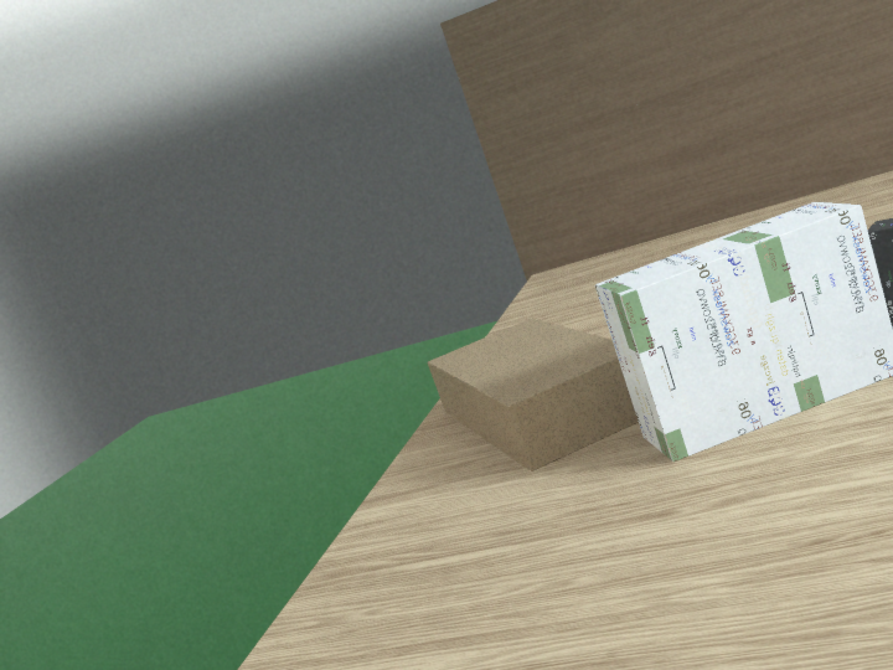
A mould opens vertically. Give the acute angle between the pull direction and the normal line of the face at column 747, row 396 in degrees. 90
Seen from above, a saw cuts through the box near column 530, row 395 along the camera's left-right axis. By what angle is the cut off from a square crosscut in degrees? 13
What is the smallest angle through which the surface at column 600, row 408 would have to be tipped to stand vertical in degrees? 0
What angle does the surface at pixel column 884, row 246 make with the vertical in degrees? 0
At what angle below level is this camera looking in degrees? 12
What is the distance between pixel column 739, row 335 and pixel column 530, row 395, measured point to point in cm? 17
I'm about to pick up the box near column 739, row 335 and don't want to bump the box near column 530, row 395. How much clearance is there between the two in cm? 3
